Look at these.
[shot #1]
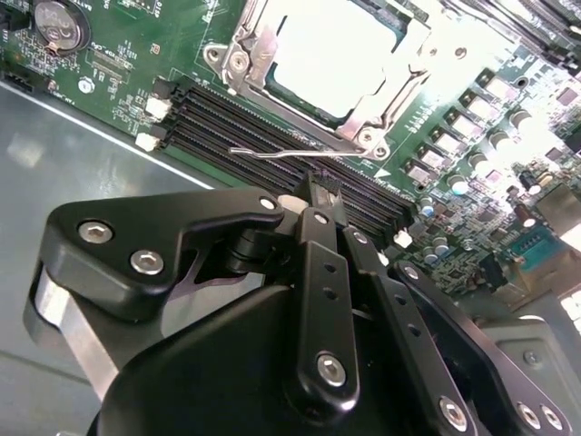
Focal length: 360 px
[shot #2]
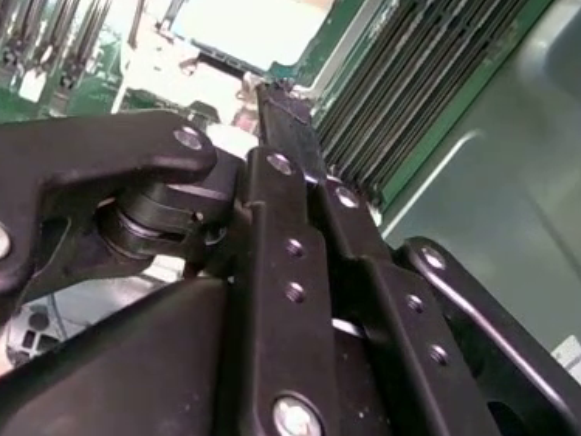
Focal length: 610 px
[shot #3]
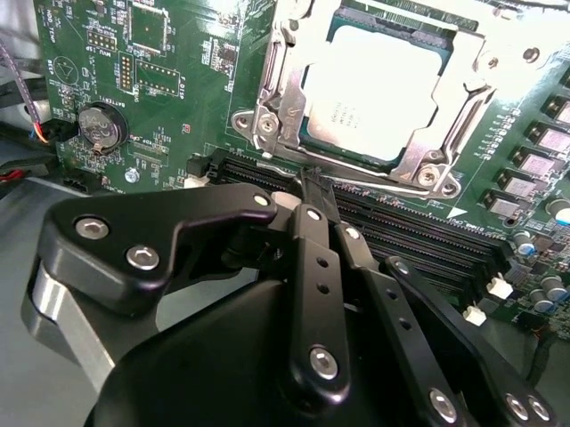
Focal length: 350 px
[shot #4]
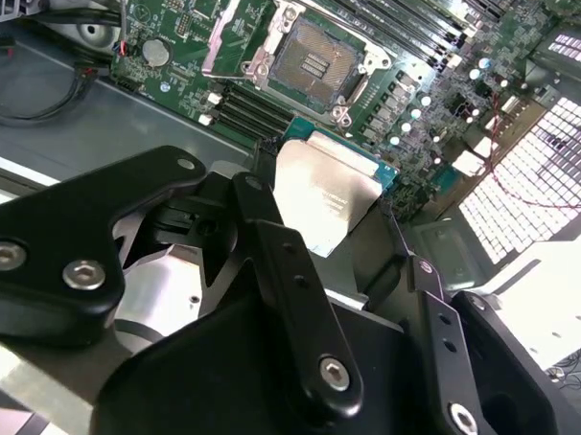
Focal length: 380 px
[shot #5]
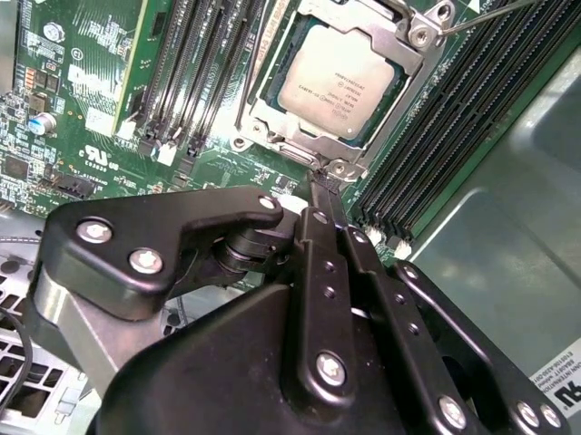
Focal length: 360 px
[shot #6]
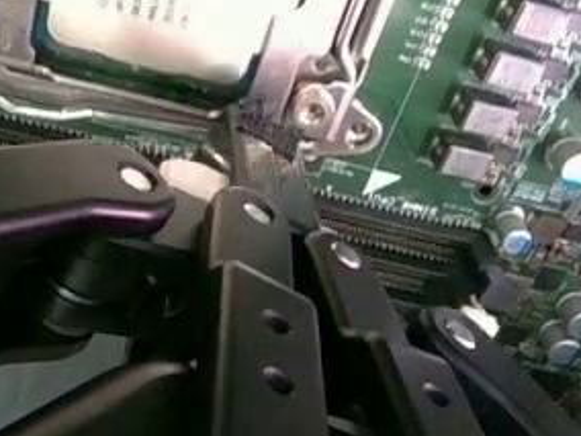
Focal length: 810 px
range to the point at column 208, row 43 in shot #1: 0.162m
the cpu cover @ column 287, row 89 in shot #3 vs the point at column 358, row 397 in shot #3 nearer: the point at column 358, row 397 in shot #3
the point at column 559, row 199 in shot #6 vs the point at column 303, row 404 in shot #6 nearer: the point at column 303, row 404 in shot #6
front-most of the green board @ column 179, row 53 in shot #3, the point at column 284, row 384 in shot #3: the point at column 284, row 384 in shot #3
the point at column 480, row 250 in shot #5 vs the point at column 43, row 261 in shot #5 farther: the point at column 480, row 250 in shot #5
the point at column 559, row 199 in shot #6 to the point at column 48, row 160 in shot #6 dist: 0.122m
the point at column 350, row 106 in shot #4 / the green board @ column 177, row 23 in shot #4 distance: 0.147m
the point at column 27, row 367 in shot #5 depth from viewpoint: 0.199m
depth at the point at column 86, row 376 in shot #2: 0.064m
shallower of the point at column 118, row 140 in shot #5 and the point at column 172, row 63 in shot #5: the point at column 172, row 63 in shot #5
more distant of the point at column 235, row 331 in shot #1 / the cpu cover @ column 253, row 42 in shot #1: the cpu cover @ column 253, row 42 in shot #1
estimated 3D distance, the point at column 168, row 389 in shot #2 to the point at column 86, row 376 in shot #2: 0.009m
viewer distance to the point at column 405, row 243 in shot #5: 0.199m
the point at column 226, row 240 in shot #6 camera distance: 0.108m
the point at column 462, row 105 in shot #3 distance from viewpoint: 0.128m
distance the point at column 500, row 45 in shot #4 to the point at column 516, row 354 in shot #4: 0.272m
